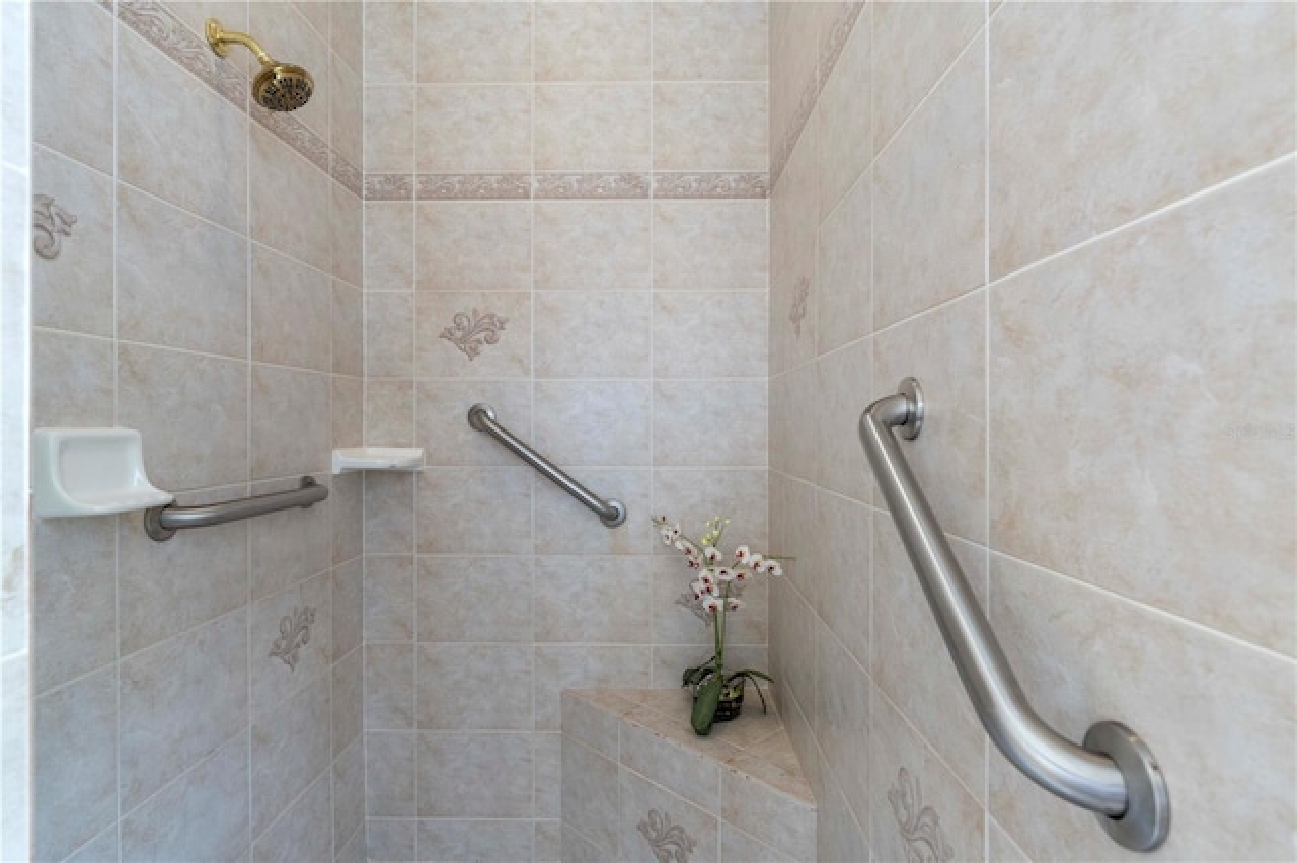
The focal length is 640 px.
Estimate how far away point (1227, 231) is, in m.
0.406
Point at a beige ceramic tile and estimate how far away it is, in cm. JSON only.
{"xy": [1174, 369], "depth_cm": 43.5}
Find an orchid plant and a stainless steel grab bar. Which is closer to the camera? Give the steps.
Orchid plant: at (716, 608), depth ≈ 128.2 cm
Stainless steel grab bar: at (989, 673), depth ≈ 47.7 cm
Compare the depths: 47.7 < 128.2
Closer: stainless steel grab bar
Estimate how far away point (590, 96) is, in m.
1.527
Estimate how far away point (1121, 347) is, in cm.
47.0
